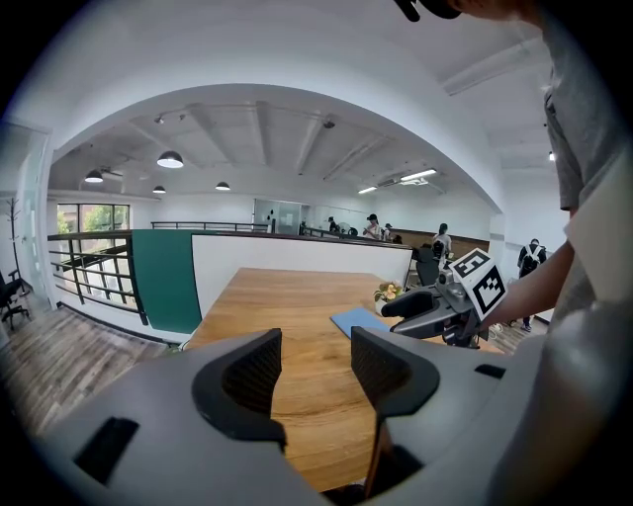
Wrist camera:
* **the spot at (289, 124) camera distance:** 3.08 metres
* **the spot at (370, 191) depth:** 6.42 metres
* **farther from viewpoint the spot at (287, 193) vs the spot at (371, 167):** The spot at (287, 193)
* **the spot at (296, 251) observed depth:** 1.03 metres
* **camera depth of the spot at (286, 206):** 6.10 metres
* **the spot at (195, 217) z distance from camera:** 5.08 metres
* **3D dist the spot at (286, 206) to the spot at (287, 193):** 0.55 metres
